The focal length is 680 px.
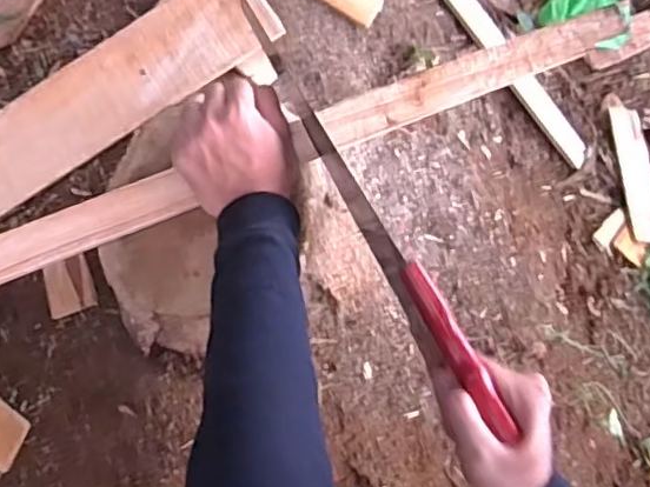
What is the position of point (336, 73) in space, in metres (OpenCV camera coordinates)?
(0.012, -0.196, 0.771)

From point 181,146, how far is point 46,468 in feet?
1.270

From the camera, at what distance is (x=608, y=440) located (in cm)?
84.9

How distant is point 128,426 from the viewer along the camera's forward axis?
2.220 feet

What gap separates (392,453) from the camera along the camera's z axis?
72.2cm

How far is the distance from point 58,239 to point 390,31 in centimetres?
46.7

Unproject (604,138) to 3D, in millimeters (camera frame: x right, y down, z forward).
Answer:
(396, -151, 977)

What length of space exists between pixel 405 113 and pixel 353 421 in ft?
1.055

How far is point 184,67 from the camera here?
72.8 cm

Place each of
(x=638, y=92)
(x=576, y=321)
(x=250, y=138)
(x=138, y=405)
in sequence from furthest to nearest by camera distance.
(x=638, y=92), (x=576, y=321), (x=138, y=405), (x=250, y=138)

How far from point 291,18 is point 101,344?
417mm

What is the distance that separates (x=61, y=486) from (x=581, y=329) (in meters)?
0.614

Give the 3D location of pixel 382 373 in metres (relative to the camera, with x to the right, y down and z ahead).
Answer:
(0.059, 0.135, 0.724)

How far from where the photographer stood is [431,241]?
2.500 feet

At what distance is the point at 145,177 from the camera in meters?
0.567

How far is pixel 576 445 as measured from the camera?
0.830 metres

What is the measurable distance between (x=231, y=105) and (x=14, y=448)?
0.442 metres

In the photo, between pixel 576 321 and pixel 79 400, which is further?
pixel 576 321

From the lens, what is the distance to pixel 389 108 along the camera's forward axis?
58.3 cm

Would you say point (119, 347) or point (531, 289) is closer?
point (119, 347)

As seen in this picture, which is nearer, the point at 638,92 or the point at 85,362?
the point at 85,362

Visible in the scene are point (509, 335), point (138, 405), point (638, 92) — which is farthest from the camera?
point (638, 92)

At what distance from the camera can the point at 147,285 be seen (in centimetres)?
55.5
